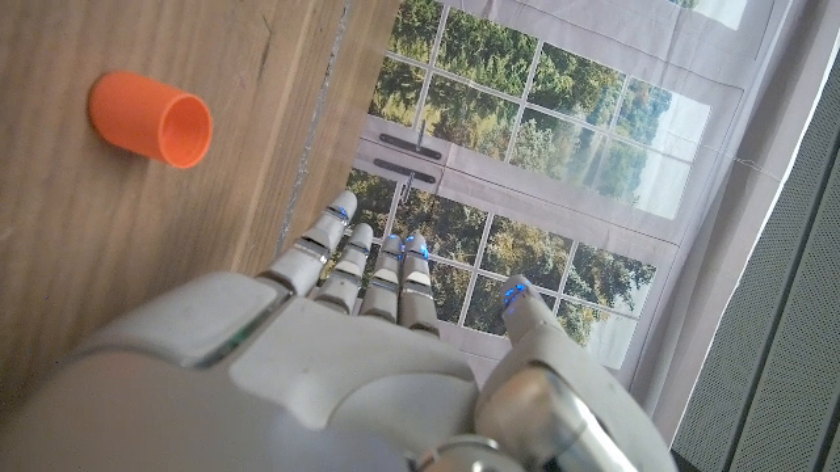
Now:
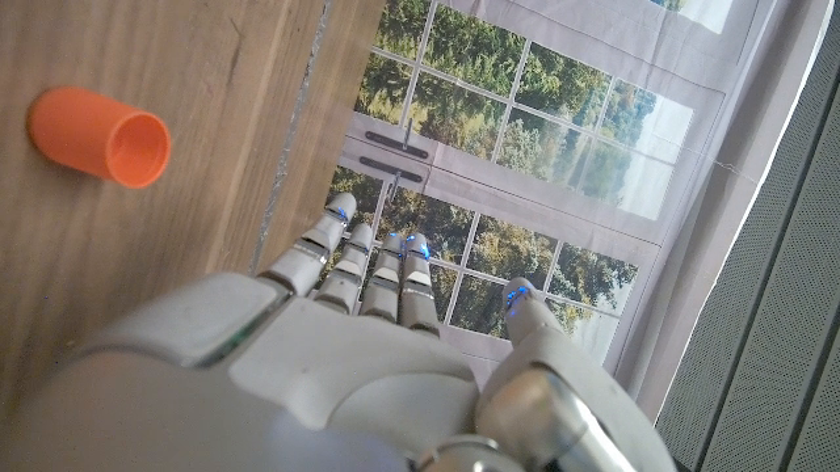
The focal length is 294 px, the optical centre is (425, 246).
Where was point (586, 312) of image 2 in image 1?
[602, 314]
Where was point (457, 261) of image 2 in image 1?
[470, 262]
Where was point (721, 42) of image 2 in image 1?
[738, 38]
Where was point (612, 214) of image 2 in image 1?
[628, 213]
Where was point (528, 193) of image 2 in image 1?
[542, 193]
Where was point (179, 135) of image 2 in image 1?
[214, 125]
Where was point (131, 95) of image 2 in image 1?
[176, 82]
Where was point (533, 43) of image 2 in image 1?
[545, 44]
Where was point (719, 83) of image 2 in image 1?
[737, 79]
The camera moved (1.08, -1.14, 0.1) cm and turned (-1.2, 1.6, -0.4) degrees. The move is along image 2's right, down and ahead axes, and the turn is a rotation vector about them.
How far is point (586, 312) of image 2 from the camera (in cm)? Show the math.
Match in image 1: (602, 314)
Lens distortion: small
Corrected for the turn = (602, 314) rotated by (1.2, -1.6, 0.4) degrees = (590, 308)
Parallax in x = 590 − 586 = 4 px, too small to triangulate
Depth by eye ≈ 65.9 cm
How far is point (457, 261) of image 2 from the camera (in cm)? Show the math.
Match in image 1: (470, 262)
Lens distortion: small
Corrected for the turn = (470, 262) rotated by (1.2, -1.6, 0.4) degrees = (462, 256)
Parallax in x = 462 − 457 = 5 px, too small to triangulate
Depth by eye ≈ 61.0 cm
